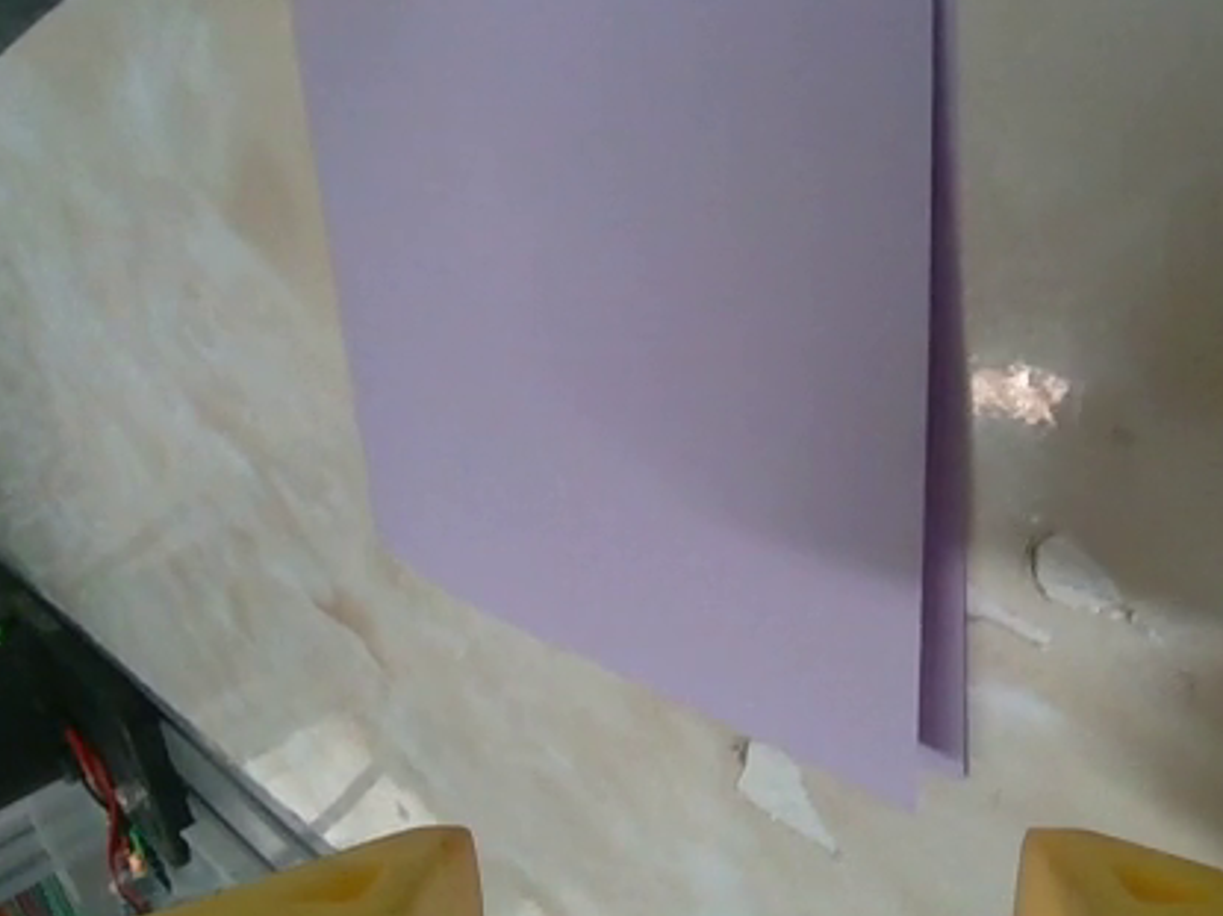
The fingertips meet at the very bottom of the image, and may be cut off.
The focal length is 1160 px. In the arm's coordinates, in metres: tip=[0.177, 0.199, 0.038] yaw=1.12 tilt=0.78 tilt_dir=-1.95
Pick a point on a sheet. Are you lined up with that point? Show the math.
Sheet: at (623, 231)
Where the gripper would land, going straight down: (968, 704)
Offset right in the image ≈ -0.046 m
Offset up in the image ≈ 0.038 m
Image right, in the arm's axes = (cos(yaw), sin(yaw)) = (cos(1.12), sin(1.12)) = (0.436, 0.900)
Image up, in the arm's axes = (-sin(yaw), cos(yaw)) = (-0.900, 0.436)
Move = offset right × image right + offset up × image up = -0.046 × (0.436, 0.900) + 0.038 × (-0.900, 0.436) = (-0.054, -0.025) m
Target = tip + move = (0.177, 0.199) + (-0.054, -0.025) = (0.123, 0.174) m
Length of the move = √((-0.054)² + (-0.025)²) = 0.060 m
Lined up (within 0.02 m)? 0.060 ≥ 0.02, so no
